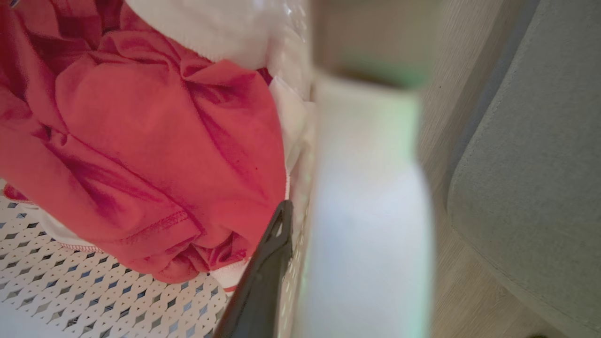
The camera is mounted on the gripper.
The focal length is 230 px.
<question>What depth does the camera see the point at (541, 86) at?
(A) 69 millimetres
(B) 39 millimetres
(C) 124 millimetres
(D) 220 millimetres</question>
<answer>D</answer>
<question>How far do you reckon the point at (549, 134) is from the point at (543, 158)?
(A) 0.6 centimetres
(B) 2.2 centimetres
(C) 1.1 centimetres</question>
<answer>B</answer>
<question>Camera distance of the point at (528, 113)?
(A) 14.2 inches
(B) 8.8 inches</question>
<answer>B</answer>
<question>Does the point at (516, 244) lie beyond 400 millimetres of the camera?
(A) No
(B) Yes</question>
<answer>A</answer>
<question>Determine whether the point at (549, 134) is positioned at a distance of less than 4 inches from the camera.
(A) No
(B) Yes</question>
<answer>A</answer>
